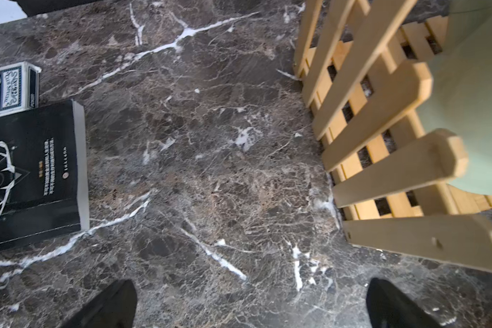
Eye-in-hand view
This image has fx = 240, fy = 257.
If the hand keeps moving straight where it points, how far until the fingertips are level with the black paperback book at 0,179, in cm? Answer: About 16.7 centimetres
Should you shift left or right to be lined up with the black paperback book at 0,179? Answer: Left
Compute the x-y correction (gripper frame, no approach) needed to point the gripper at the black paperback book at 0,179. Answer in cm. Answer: Left 28.0 centimetres, then down 6.0 centimetres
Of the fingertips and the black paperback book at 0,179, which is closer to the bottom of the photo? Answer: The fingertips
